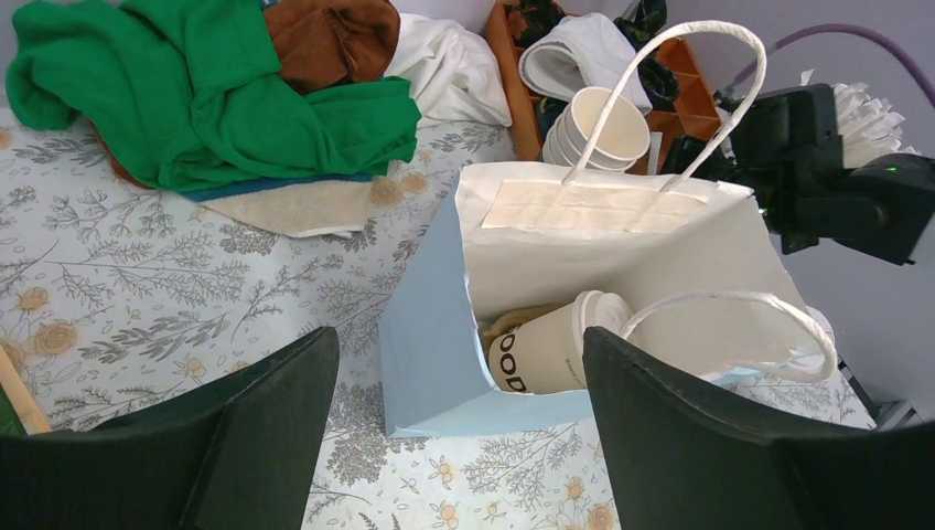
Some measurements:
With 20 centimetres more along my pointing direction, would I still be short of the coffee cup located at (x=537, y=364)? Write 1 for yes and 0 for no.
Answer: 0
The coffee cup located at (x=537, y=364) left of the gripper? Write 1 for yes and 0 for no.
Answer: 0
